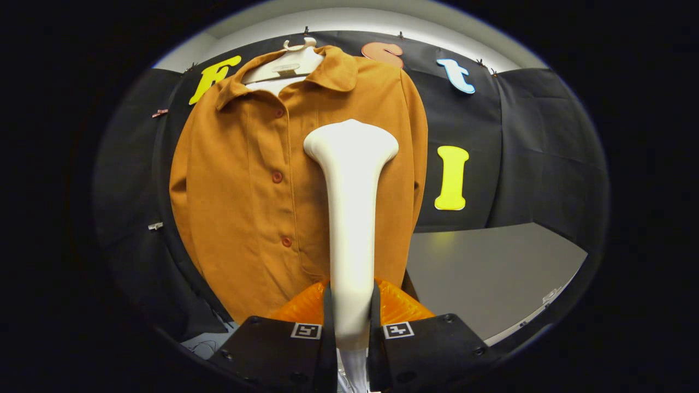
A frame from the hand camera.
i need the depth for the spot at pixel (466, 214)
I need it in cm.
=> Somewhere near 71.8 cm.
What's the depth to the spot at pixel (270, 263), in cm?
=> Roughly 22.9 cm from the viewpoint.
The shirt at (246, 186) is how far from the camera, in cm?
=> It's about 21.1 cm away.
Judging from the image, how far is the shirt at (246, 186) from the spot at pixel (270, 263), in cm?
=> Roughly 13.1 cm.
camera to the steamer at (351, 218) distance pls
I need it in cm.
=> About 12.2 cm.
Which lies at a shorter distance from the camera: the spot at pixel (319, 93) or the spot at pixel (350, 260)?
=> That's the spot at pixel (350, 260).
how far away is the steamer at (351, 218) from the spot at pixel (466, 214)
I need it in cm.
=> That's roughly 79.5 cm.
How far do you reckon the spot at pixel (319, 93) is from the spot at pixel (241, 125), in cm?
=> About 12.0 cm.
